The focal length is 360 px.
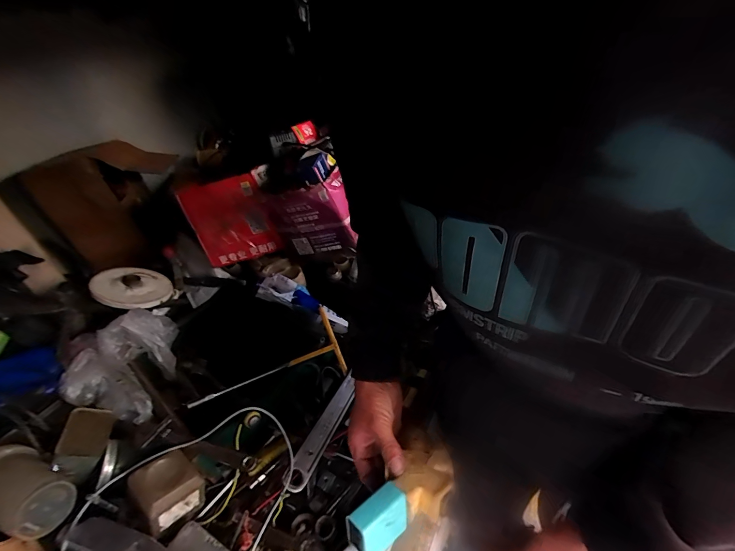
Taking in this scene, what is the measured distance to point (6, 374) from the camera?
2.251 feet

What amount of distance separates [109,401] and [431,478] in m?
0.623

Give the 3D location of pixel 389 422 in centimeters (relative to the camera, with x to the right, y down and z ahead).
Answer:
(2.8, 17.9, 43.9)

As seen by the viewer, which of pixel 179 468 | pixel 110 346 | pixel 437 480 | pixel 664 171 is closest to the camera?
pixel 664 171

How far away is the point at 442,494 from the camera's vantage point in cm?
39.0

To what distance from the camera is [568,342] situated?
0.234 m

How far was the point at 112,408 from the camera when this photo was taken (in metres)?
0.671

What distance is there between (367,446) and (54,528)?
0.447 m

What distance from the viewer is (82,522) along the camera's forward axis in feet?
1.650

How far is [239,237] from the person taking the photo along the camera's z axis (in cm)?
86.0

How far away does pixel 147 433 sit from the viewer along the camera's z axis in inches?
24.36

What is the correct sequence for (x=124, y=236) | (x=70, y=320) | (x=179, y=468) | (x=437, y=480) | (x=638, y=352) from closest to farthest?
(x=638, y=352), (x=437, y=480), (x=179, y=468), (x=70, y=320), (x=124, y=236)

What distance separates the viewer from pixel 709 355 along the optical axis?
18.8cm

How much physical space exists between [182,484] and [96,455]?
0.184 meters

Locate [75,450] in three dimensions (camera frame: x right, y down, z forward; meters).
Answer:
(-0.467, 0.280, 0.588)

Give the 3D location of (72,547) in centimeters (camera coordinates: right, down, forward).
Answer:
(-38.0, 35.1, 47.5)

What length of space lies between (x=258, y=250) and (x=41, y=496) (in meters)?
0.555

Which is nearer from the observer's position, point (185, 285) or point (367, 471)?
point (367, 471)

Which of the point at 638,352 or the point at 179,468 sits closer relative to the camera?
the point at 638,352

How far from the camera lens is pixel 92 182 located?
3.064 feet

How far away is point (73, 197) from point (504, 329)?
3.586 feet

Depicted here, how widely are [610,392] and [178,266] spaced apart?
3.064 feet

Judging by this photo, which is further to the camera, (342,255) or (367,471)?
(342,255)
